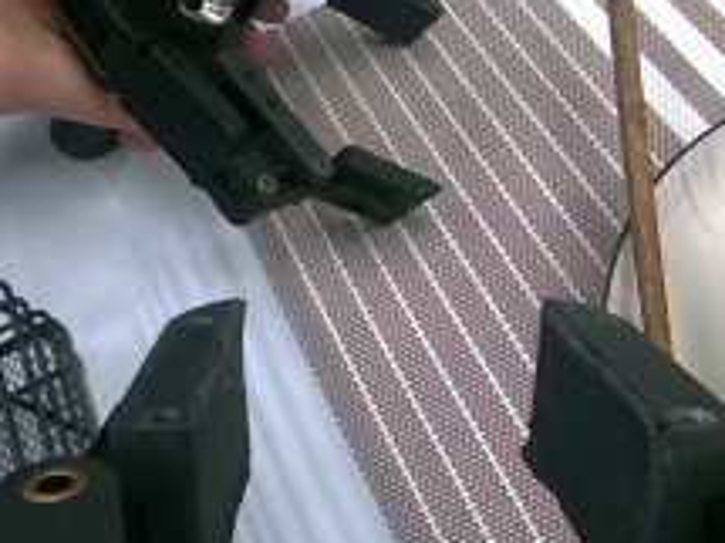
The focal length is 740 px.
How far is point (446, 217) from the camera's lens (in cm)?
26.4

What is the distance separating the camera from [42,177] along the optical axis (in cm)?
30.0

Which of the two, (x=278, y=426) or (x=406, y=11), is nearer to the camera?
(x=278, y=426)

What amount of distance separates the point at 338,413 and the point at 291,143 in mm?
87

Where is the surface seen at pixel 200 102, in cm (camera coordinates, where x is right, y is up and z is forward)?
(-4.5, 4.6, 20.3)

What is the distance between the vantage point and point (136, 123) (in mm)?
221

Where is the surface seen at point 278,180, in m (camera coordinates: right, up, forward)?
(-0.025, 0.027, 0.219)

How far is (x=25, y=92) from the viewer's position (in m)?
0.224

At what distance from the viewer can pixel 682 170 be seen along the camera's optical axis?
0.227 metres

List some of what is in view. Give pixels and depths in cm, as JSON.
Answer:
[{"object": "plate", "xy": [713, 177], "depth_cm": 23.3}, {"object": "single chopstick", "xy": [639, 163], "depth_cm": 21.8}]

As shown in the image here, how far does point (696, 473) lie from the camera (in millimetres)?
71

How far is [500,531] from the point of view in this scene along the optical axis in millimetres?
214

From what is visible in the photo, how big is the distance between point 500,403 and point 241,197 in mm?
102

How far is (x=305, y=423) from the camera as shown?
237 mm

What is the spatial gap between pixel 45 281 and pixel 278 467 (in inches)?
4.74

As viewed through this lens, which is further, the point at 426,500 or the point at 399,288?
the point at 399,288

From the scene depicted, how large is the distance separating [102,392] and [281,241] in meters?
0.083

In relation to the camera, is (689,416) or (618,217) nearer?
(689,416)
